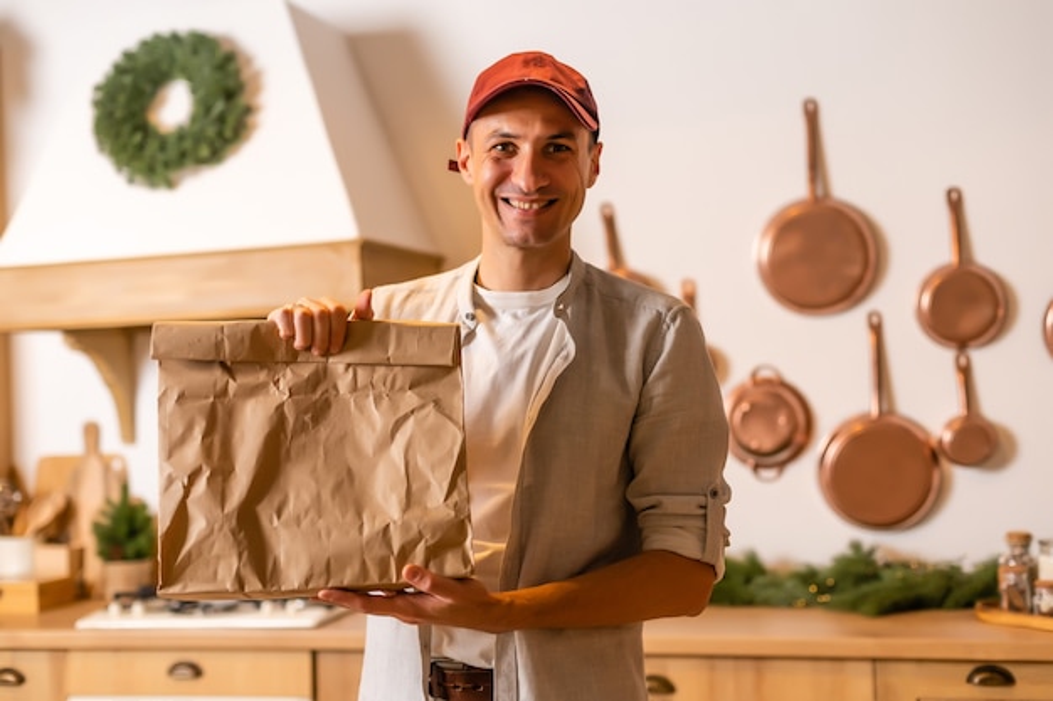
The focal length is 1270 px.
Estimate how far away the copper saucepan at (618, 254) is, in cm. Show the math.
Endpoints: (604, 202), (659, 290)
Physical size ≈ 23.2 cm
Size in the image = √((659 - 604)² + (290 - 202)²) = 104 px
Distance = focal length · physical size / size in the image = 1270 · 23.2 / 104 = 283.3 cm
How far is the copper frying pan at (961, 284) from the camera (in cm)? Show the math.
Endpoints: (961, 192), (922, 330)
Physical size ≈ 30.3 cm
Size in the image = √((961 - 922)² + (330 - 192)²) = 143 px
Distance = focal length · physical size / size in the image = 1270 · 30.3 / 143 = 269.1 cm
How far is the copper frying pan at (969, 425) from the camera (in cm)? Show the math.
Endpoints: (966, 351), (945, 457)
Physical size ≈ 22.8 cm
Size in the image = √((966 - 945)² + (457 - 351)²) = 108 px
Distance = focal length · physical size / size in the image = 1270 · 22.8 / 108 = 268.1 cm
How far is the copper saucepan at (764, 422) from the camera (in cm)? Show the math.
Endpoints: (732, 390), (799, 454)
Physical size ≈ 20.2 cm
Size in the image = √((799 - 732)² + (454 - 390)²) = 93 px
Distance = focal length · physical size / size in the image = 1270 · 20.2 / 93 = 275.8 cm
